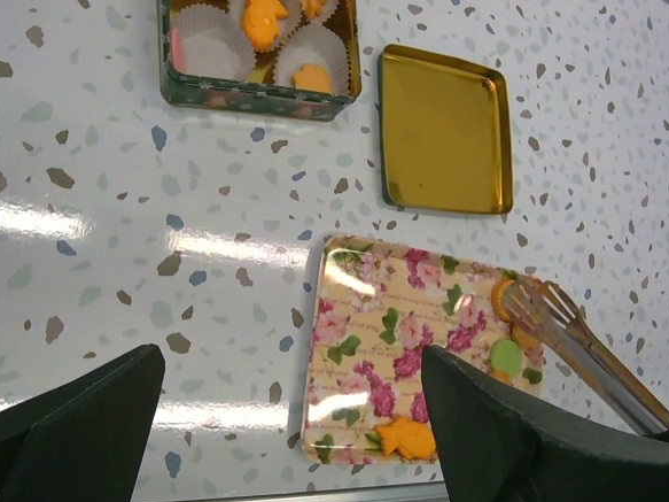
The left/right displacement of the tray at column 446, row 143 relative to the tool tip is 161mm to the right.
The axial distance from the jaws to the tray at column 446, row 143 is 371mm.
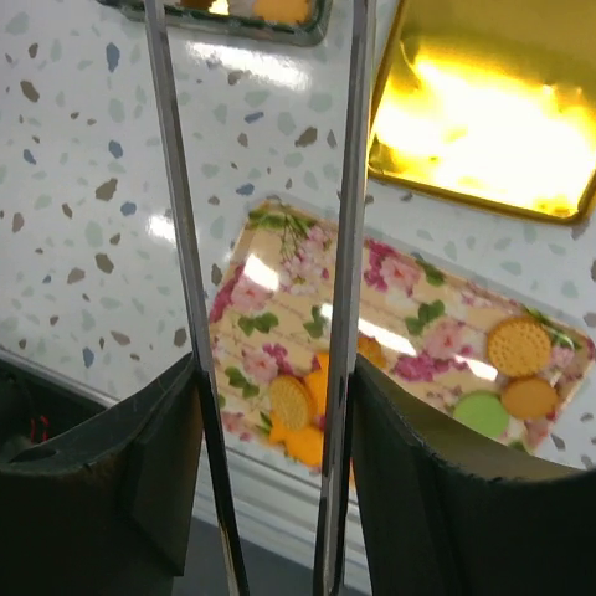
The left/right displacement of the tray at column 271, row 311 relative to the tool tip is 6mm to the left.
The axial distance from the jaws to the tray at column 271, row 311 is 188mm.
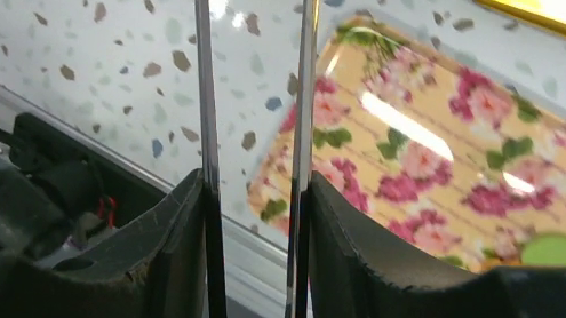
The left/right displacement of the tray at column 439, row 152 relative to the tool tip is 147mm to the right.
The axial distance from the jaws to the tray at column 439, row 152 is 137mm.
